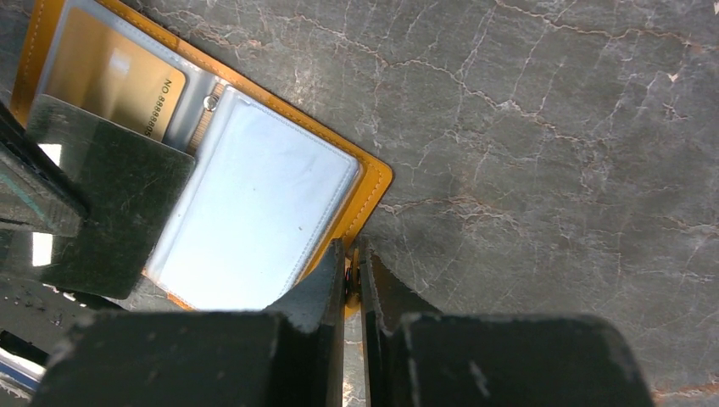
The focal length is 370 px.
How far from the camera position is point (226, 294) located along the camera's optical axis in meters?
0.165

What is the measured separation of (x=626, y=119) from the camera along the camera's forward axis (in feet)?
0.431

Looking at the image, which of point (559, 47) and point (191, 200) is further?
point (191, 200)

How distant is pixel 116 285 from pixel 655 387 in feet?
0.777

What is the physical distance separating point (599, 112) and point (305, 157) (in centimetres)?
11.1

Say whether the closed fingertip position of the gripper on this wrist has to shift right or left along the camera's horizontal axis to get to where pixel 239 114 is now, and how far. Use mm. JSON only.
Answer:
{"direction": "left", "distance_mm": 46}

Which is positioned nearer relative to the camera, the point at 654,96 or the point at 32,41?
the point at 654,96

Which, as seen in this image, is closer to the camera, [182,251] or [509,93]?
[509,93]

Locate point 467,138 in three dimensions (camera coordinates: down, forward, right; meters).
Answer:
(-0.025, 0.141, 0.042)

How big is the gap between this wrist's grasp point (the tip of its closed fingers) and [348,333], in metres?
0.044

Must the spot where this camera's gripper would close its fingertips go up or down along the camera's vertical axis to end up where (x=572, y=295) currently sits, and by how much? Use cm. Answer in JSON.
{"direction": "down", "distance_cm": 2.0}

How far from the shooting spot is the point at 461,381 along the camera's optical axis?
3.0cm

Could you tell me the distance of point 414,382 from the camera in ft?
0.103

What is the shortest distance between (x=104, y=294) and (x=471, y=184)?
0.171 m

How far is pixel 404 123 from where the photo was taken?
0.470 feet

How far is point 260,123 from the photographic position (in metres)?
0.147

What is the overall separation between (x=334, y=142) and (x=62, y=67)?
0.117 metres

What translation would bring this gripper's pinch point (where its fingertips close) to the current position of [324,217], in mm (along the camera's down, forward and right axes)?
(-12, 1, -12)

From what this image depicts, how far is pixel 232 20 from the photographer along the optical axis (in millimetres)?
145

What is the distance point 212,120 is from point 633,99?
0.526 ft

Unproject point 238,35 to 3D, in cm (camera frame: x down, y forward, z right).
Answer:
(-6.8, 14.6, -4.8)

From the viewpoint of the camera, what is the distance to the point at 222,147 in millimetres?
151

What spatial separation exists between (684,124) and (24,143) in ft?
0.773

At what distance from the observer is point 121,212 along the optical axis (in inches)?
6.03

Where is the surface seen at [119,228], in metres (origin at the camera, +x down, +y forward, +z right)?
(0.010, 0.156, -0.102)
